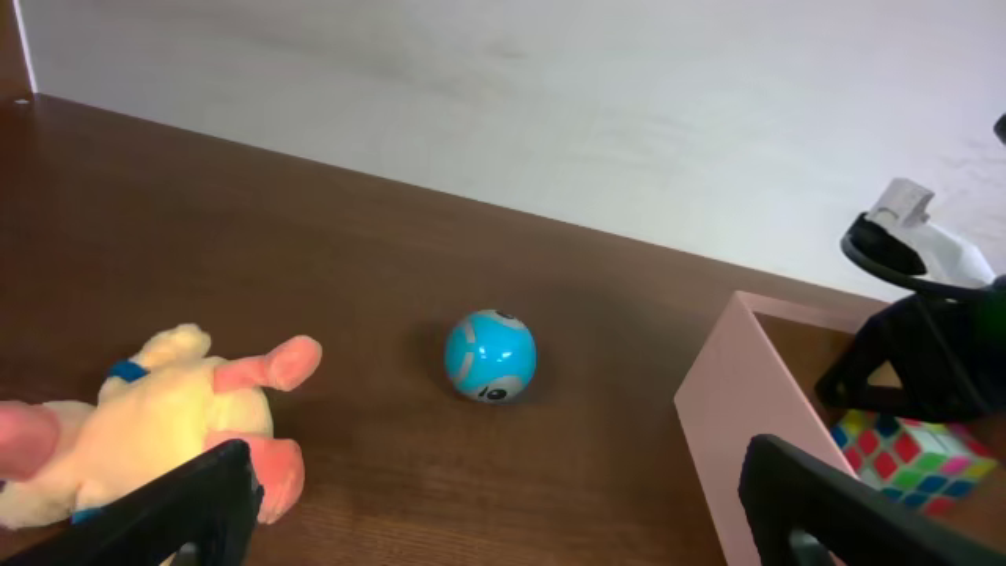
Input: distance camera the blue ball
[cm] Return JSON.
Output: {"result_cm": 31.0}
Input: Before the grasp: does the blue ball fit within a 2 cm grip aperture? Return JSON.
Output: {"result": false}
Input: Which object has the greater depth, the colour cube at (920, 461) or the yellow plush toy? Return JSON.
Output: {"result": "colour cube"}
